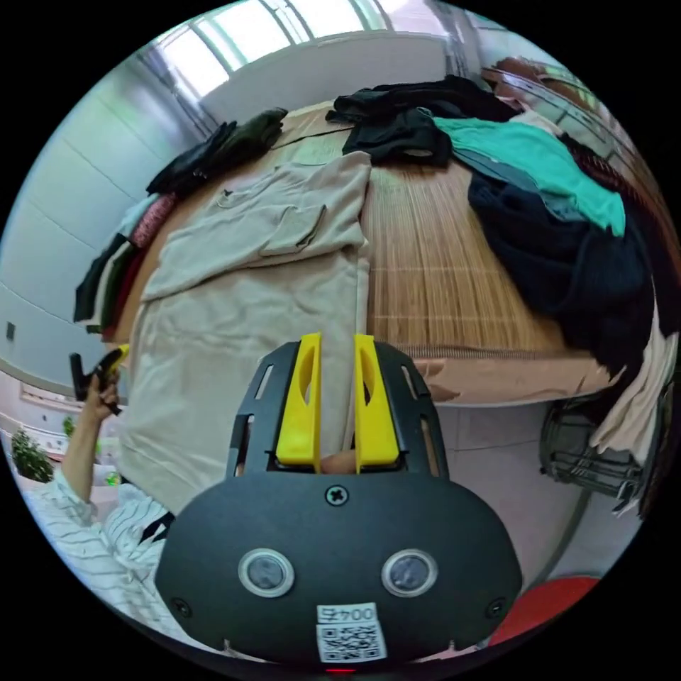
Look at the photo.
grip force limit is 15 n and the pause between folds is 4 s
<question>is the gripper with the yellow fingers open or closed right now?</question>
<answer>it's open, with a gap between the yellow fingers.</answer>
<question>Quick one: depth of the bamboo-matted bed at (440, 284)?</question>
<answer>0.229 metres.</answer>
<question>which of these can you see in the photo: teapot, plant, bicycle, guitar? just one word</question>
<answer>plant</answer>
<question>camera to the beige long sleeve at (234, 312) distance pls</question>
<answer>0.278 metres.</answer>
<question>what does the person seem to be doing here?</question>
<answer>folding clothes</answer>
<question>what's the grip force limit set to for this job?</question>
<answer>the grip force limit is 15 n.</answer>
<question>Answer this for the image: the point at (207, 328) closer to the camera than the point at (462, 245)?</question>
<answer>No.</answer>
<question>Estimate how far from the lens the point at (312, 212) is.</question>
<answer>0.281 metres.</answer>
